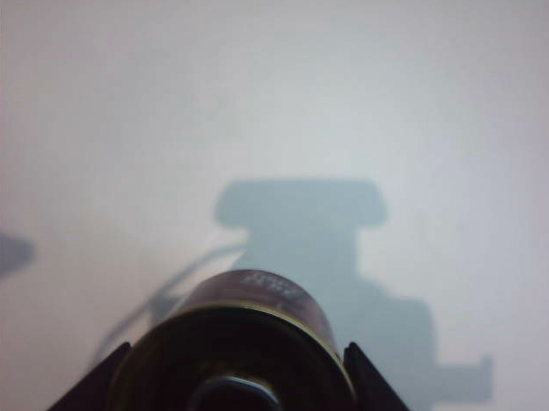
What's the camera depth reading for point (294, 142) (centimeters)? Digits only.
21.3

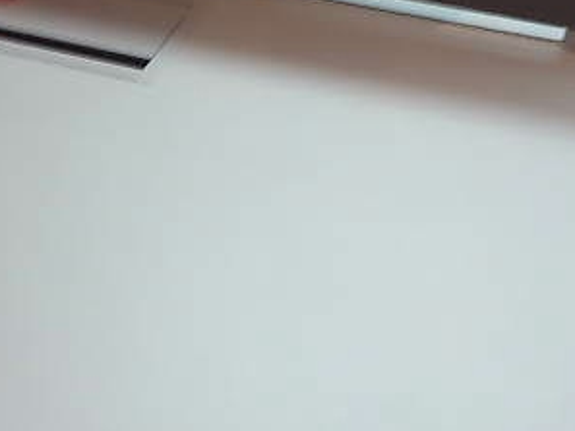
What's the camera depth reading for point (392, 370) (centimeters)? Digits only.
48.6

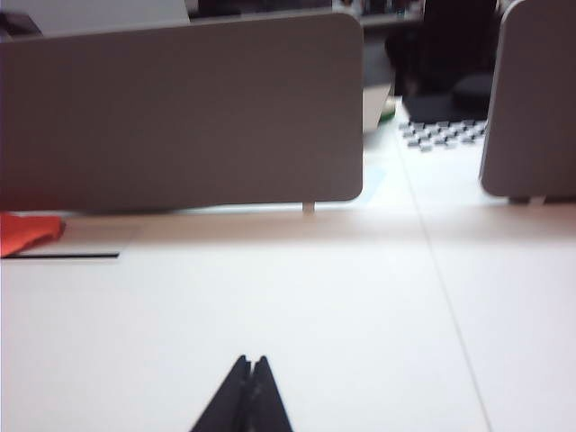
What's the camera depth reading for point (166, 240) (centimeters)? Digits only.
72.9

